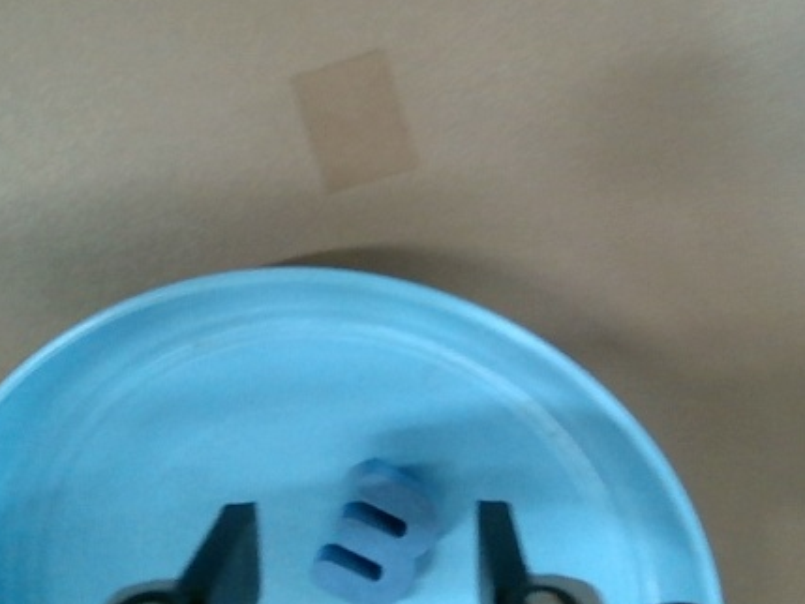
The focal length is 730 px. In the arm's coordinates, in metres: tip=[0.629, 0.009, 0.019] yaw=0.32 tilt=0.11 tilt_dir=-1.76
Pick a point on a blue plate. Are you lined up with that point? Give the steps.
Blue plate: at (209, 392)
Spot straight below the gripper: (376, 498)
Error right in the image ≈ -0.042 m
Error up in the image ≈ 0.026 m
Image right, in the arm's axes = (cos(yaw), sin(yaw)) = (cos(0.32), sin(0.32)) = (0.949, 0.315)
Image up, in the arm's axes = (-sin(yaw), cos(yaw)) = (-0.315, 0.949)
Move = error right × image right + error up × image up = -0.042 × (0.949, 0.315) + 0.026 × (-0.315, 0.949) = (-0.048, 0.011) m
Target = tip + move = (0.629, 0.009) + (-0.048, 0.011) = (0.581, 0.020) m
Length of the move = √((-0.048)² + 0.011²) = 0.049 m
Lined up (within 0.02 m)? 0.049 ≥ 0.02, so no
